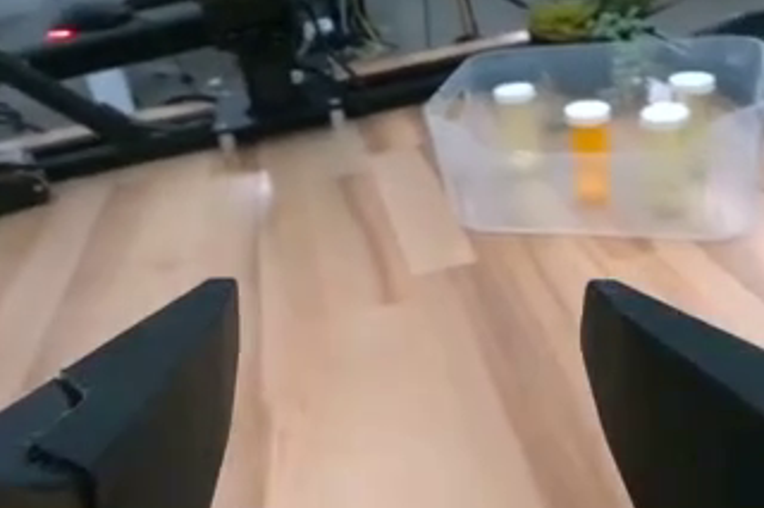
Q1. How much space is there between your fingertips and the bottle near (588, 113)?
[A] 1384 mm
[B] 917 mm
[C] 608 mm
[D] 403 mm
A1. [D]

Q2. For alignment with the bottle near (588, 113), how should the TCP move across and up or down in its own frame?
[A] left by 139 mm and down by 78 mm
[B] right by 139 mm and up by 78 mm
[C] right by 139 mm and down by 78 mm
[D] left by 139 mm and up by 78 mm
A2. [C]

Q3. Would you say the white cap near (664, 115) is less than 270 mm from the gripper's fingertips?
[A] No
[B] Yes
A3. [A]

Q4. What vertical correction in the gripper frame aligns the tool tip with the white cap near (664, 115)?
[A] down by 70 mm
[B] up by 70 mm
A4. [A]

